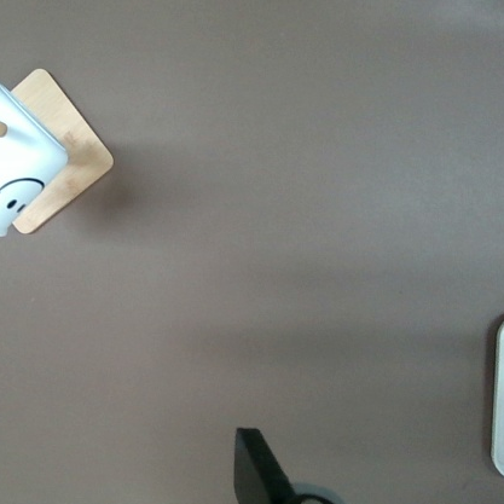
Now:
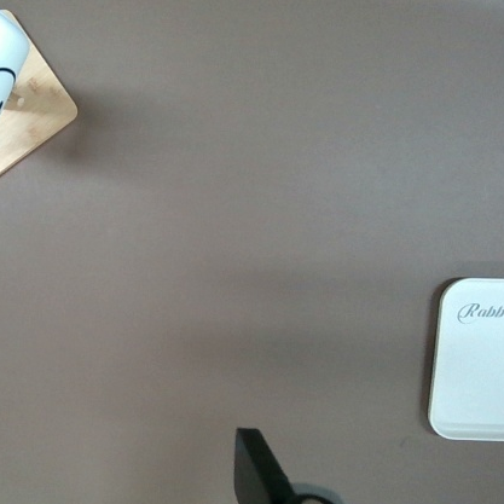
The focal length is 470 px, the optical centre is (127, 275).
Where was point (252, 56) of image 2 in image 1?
[284, 97]
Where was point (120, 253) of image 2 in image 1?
[160, 297]
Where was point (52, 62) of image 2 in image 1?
[87, 115]
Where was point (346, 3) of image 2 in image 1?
[378, 39]
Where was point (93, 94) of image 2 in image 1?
[128, 143]
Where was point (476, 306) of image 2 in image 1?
out of view
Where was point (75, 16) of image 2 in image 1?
[107, 69]
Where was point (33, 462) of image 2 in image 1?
out of view
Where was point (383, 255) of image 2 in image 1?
[432, 290]
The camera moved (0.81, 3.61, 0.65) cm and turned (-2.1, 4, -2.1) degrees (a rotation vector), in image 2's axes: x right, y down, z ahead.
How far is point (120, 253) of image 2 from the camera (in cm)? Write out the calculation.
Same point in image 1: (160, 297)
Lens distortion: small
Without the rotation = (160, 297) rotated by (2.1, -4, 2.1) degrees = (127, 280)
Disparity in y = 280 - 253 = 27 px
Pixels from centre = 280 - 275 = 5 px
Depth = (focal length * move down - pixels from centre * move ahead) / disparity = (470 * 3.61 - 5 * 0.65) / 27 = (1696.7 - 3.25) / 27 = 1693.45 / 27 = 62.7 cm
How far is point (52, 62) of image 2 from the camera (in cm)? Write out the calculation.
Same point in image 1: (87, 115)
Lens distortion: small
Without the rotation = (87, 115) rotated by (2.1, -4, 2.1) degrees = (59, 92)
Disparity in y = 92 - 62 = 30 px
Pixels from centre = 92 - 275 = -183 px
Depth = (focal length * move down - pixels from centre * move ahead) / disparity = (470 * 3.61 - (-183) * 0.65) / 30 = (1696.7 - (-118.95)) / 30 = 1815.65 / 30 = 60.5 cm
